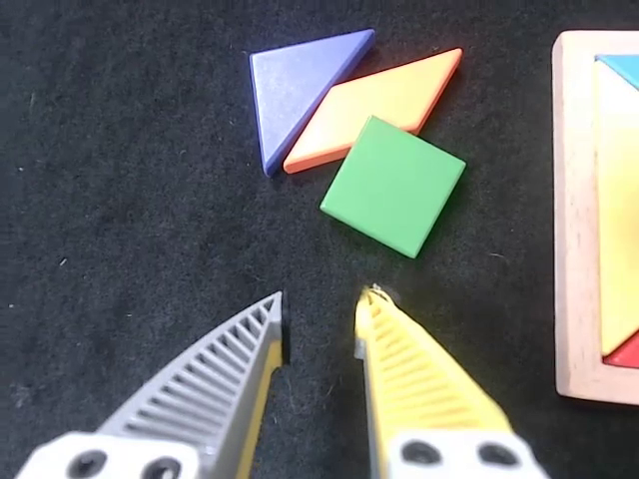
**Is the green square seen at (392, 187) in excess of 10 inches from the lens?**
No

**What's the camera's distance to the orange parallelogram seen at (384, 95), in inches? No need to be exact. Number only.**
6

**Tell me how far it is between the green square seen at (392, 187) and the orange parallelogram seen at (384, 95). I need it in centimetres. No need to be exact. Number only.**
3

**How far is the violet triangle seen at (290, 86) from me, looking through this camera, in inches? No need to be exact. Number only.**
6

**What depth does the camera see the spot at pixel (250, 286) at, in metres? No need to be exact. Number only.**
0.16

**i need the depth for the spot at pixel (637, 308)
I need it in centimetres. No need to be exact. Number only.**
14

